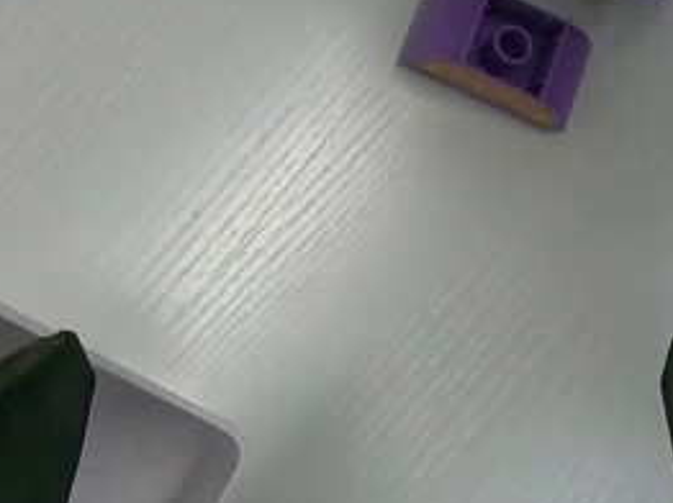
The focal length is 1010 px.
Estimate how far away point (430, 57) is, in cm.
33.4
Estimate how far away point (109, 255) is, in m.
0.315
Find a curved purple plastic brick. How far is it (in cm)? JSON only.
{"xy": [507, 52], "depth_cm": 34.9}
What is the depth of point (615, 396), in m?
0.357
